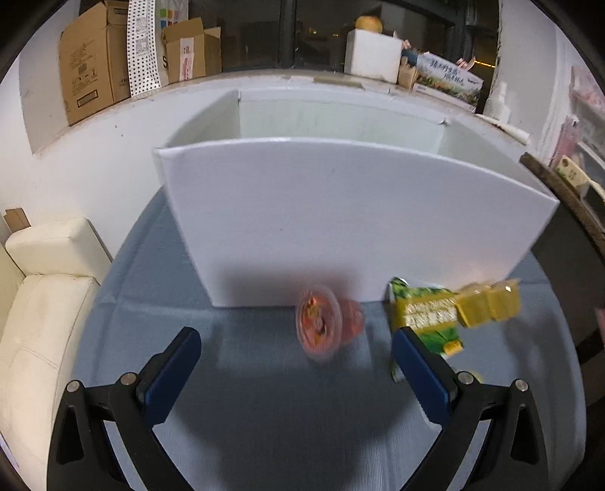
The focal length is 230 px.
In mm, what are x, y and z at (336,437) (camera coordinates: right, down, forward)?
(23, 104, 108)

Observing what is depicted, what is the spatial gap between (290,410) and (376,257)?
0.343ft

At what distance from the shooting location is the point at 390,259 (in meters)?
0.13

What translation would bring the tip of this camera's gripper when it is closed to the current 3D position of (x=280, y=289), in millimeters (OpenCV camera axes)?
(-11, -17, 18)

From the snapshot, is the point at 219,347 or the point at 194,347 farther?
the point at 219,347

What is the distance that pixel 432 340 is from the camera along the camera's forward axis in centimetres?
13.6

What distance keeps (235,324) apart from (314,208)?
0.10m

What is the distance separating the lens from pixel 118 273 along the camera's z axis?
17.6 centimetres

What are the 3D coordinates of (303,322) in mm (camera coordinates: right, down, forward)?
(3, 39, 145)

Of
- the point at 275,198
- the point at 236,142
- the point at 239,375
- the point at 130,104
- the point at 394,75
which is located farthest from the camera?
the point at 394,75

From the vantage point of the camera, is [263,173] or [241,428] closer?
[263,173]

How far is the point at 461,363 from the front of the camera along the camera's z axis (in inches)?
5.32

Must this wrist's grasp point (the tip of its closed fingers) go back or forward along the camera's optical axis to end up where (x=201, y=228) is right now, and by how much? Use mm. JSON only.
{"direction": "back", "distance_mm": 25}

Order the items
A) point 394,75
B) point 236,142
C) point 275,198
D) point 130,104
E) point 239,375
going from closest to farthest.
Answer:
point 236,142 → point 275,198 → point 239,375 → point 130,104 → point 394,75

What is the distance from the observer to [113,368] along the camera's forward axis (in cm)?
11.8

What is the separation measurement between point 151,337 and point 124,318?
3.5cm

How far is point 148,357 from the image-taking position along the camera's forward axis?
0.13m

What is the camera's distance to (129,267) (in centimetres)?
18.2

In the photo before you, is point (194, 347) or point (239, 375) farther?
point (239, 375)

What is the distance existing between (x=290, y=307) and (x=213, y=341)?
6.0 cm

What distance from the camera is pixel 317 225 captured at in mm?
109

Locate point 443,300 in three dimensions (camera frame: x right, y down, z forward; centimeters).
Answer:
(10.3, 2.7, 14.0)

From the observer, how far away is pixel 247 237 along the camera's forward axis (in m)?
0.11

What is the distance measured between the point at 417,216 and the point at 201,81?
0.42 m

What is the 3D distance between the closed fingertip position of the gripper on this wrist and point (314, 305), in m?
0.01

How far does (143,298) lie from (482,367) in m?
0.29

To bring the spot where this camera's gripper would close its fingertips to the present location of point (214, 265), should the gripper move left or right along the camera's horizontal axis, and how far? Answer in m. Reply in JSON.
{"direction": "left", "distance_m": 0.048}
